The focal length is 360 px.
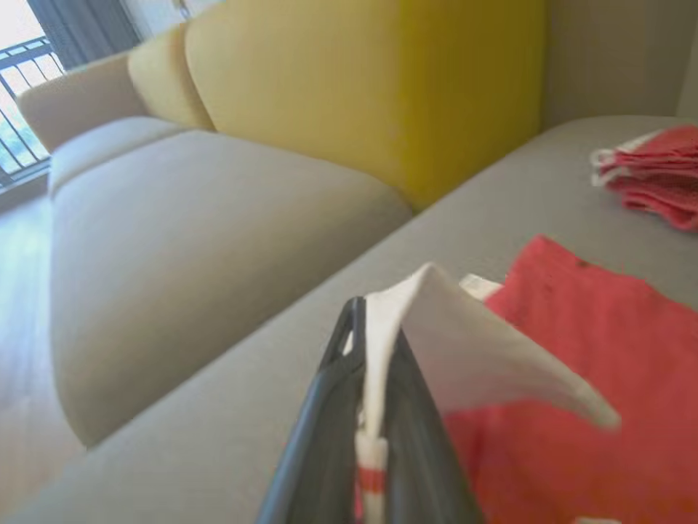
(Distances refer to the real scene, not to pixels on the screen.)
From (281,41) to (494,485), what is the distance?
2.623ft

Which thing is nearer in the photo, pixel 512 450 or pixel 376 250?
pixel 512 450

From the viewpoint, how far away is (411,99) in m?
0.528

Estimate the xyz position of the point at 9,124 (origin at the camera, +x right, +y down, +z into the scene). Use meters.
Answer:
(-2.489, -1.004, 2.553)

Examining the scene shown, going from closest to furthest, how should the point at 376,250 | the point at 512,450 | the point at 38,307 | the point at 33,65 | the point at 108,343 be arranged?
1. the point at 512,450
2. the point at 376,250
3. the point at 108,343
4. the point at 38,307
5. the point at 33,65

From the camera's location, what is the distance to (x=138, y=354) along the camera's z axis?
0.445 m

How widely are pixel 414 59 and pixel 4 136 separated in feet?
11.187

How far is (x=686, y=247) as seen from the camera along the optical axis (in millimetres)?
267

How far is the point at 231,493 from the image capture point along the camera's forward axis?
0.224 meters

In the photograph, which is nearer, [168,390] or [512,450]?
[512,450]

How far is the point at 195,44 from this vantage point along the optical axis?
111.2 centimetres

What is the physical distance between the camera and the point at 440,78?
19.94 inches

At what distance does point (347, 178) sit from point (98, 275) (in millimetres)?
437

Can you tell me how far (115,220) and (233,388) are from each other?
617 mm

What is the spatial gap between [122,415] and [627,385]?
50.5 centimetres

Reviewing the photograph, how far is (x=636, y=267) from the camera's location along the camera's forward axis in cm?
26.5

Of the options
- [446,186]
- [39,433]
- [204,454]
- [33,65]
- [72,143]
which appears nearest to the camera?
[204,454]

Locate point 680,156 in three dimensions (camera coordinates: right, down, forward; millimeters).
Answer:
(262, -83, 260)

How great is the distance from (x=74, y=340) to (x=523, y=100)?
2.558 feet

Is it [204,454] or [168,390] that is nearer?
[204,454]

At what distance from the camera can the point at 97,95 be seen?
196.9cm

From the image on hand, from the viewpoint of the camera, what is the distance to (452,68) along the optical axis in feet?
1.652

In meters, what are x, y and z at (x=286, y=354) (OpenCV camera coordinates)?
(-0.053, 0.078, 0.308)
